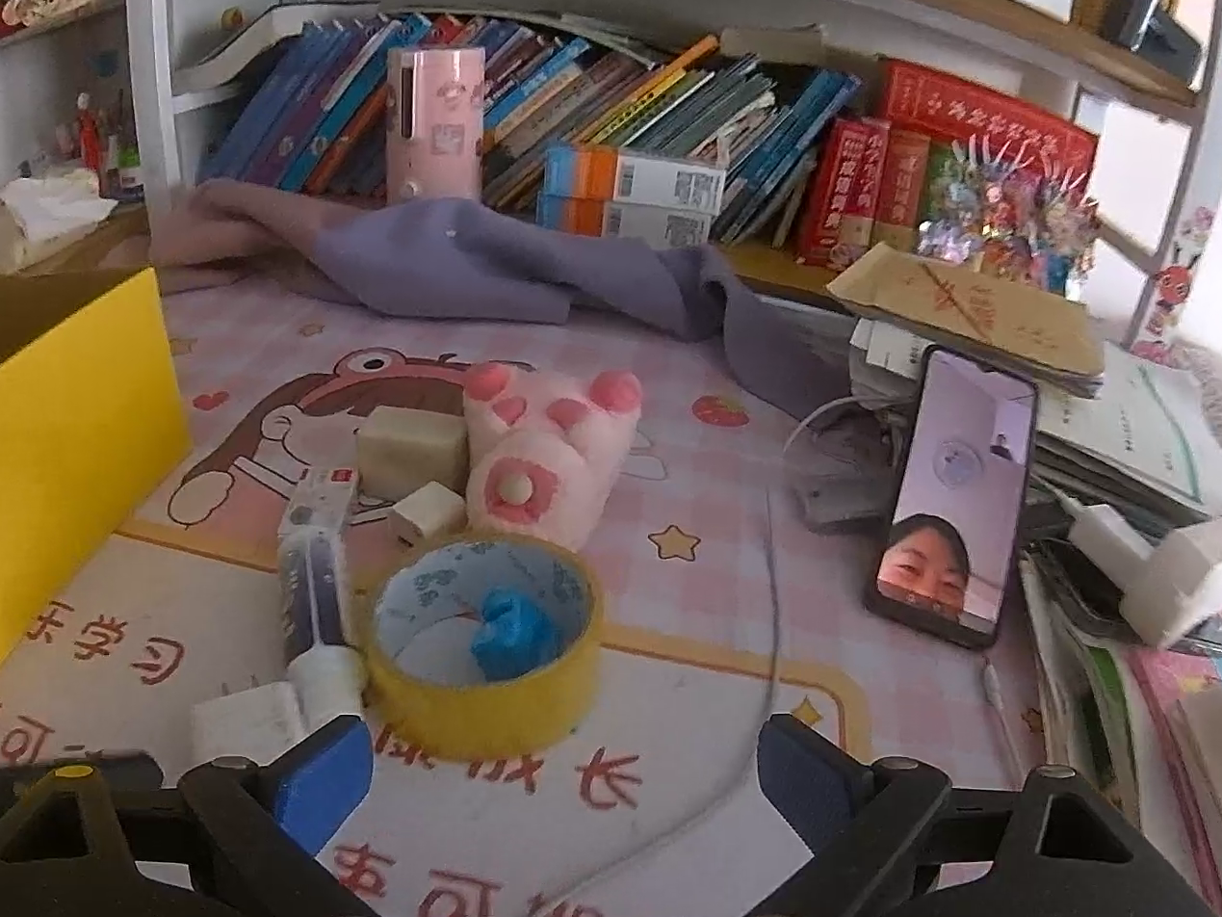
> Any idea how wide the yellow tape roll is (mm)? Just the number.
82
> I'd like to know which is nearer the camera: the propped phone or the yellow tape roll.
yellow tape roll
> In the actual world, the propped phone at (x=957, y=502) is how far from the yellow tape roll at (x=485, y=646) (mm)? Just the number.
247
